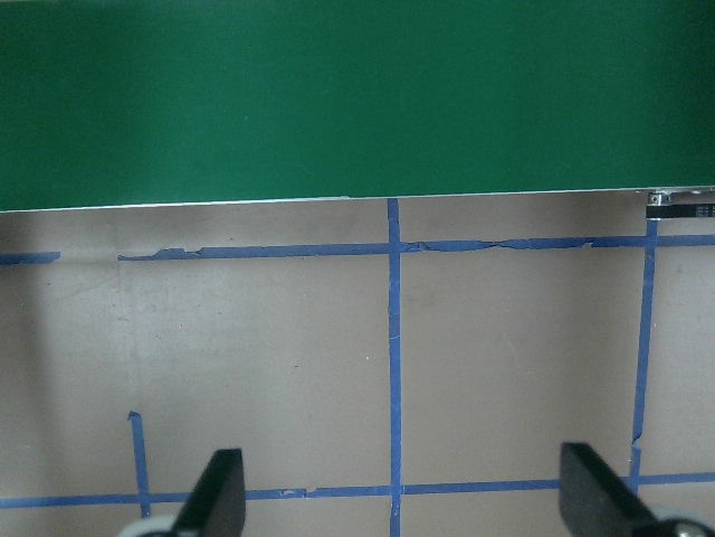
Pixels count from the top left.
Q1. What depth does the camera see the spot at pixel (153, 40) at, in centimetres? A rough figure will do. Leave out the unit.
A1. 37

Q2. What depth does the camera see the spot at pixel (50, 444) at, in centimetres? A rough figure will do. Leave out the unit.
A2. 50

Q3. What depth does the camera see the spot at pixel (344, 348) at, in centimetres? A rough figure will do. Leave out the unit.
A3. 49

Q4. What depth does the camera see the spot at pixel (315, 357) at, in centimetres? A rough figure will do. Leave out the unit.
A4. 49

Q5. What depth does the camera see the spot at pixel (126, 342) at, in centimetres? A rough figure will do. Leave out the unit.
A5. 48

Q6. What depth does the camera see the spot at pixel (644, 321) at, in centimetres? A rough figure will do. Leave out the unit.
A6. 49

